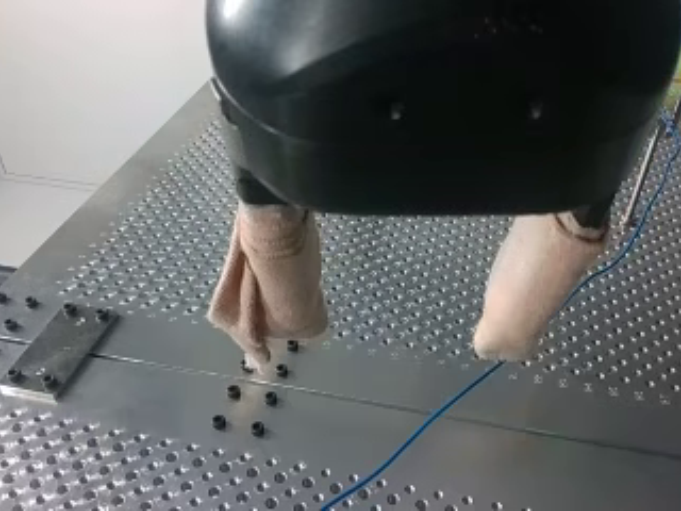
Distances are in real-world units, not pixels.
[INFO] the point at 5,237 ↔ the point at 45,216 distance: 12.9 cm
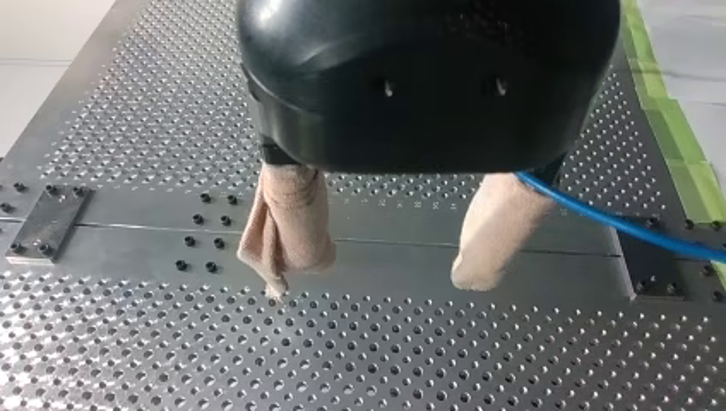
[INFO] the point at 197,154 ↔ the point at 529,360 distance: 44.2 cm
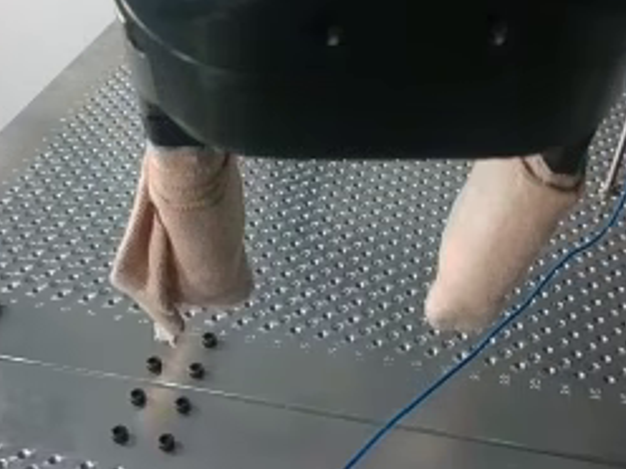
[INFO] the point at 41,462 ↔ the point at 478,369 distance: 29.6 cm
